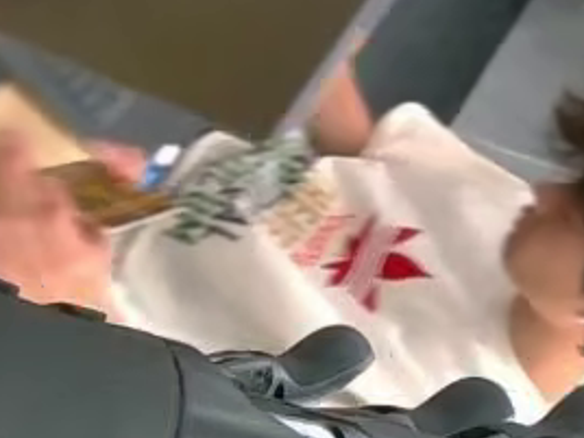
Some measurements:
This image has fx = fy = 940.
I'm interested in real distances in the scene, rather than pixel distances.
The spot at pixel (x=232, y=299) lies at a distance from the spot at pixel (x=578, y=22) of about 2520 millimeters.
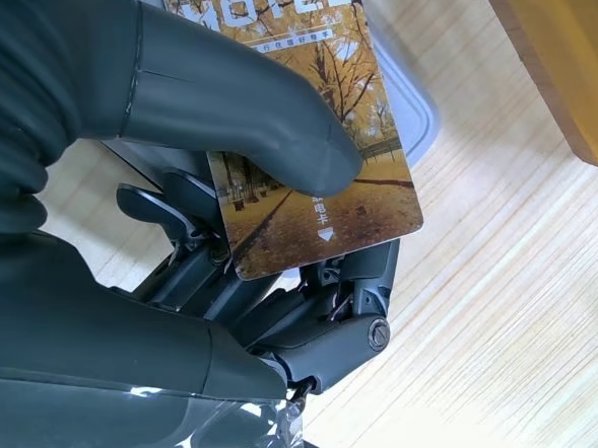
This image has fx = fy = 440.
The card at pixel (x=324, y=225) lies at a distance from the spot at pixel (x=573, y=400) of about 258 millimeters.
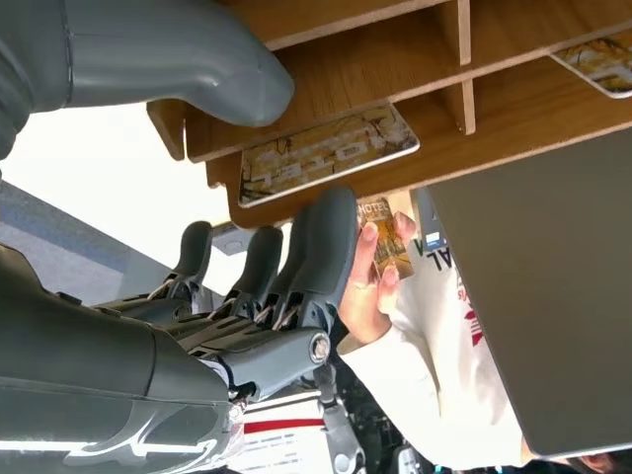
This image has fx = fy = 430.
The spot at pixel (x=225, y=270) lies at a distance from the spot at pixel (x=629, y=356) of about 439 millimeters.
